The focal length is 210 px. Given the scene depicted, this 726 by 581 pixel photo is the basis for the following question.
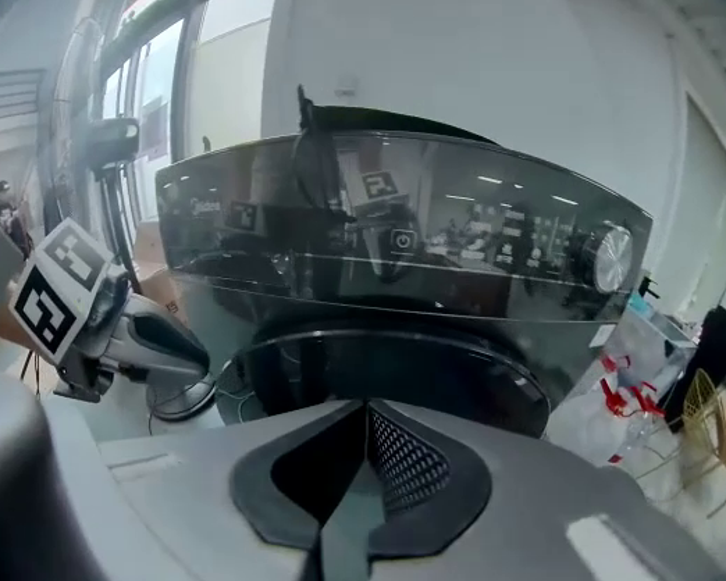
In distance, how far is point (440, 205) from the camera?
133 millimetres

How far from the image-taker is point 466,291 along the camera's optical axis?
0.508ft

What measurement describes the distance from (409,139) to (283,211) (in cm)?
10.3

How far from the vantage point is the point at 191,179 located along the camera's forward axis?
0.153 meters

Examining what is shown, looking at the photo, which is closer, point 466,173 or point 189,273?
point 466,173

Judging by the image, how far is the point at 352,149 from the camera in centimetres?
12.7

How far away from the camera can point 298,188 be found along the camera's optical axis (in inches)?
5.59

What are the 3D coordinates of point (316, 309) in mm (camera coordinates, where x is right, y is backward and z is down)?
(-40, -175, 16)

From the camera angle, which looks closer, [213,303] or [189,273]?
[189,273]

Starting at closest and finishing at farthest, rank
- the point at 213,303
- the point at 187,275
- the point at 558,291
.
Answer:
the point at 558,291 → the point at 187,275 → the point at 213,303

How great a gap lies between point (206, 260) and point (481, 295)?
0.829ft

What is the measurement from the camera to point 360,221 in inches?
5.72

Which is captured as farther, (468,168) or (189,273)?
(189,273)

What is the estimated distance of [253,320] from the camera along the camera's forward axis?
0.634 ft

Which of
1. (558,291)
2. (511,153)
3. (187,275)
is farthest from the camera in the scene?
(187,275)

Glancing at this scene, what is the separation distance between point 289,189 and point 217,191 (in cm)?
7.3

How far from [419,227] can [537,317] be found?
0.138 m

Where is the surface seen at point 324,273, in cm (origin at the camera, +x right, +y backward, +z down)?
(-3.0, -16.5, -1.4)

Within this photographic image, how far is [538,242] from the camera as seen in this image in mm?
132

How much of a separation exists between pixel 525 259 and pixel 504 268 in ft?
0.063

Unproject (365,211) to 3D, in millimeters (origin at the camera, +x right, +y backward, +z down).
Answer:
(1, -142, -55)

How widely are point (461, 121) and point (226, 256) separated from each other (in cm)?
92.1

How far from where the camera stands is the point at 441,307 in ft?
0.536
